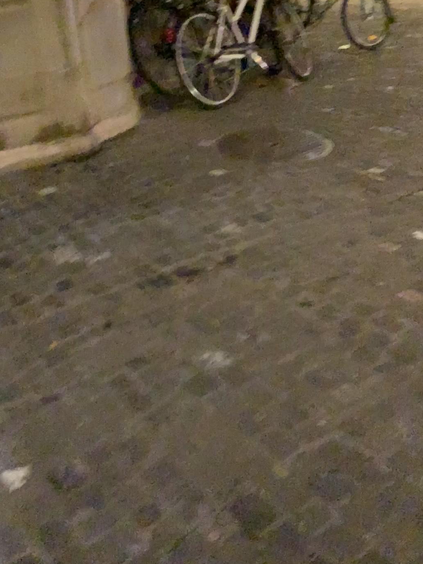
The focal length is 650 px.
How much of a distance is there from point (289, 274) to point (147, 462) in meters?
1.13

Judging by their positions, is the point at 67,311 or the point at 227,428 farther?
the point at 67,311

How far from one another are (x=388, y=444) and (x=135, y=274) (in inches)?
49.7

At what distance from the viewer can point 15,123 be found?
3601mm

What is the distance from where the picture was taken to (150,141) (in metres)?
4.03

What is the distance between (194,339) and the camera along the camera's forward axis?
7.34 feet

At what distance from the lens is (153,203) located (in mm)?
3254

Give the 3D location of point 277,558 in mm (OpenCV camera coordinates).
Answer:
(143, 601, 1453)

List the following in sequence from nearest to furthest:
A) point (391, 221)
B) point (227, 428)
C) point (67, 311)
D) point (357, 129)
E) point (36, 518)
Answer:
point (36, 518)
point (227, 428)
point (67, 311)
point (391, 221)
point (357, 129)

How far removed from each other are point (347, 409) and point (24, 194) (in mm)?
2146

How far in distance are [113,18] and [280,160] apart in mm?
1477

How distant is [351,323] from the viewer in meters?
2.29

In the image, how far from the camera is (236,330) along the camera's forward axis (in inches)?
89.8

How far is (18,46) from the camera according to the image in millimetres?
3465

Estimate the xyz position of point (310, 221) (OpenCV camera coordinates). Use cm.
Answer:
(47, -28, 306)

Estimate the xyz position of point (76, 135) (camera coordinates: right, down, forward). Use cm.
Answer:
(-80, -87, 385)

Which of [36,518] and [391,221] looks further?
[391,221]

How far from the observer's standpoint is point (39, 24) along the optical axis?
3.50 metres

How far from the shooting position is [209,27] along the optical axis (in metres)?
4.84

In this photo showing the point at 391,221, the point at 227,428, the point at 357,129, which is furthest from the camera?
the point at 357,129

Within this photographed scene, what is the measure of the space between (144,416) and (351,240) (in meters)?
1.40

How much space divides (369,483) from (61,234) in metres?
1.84
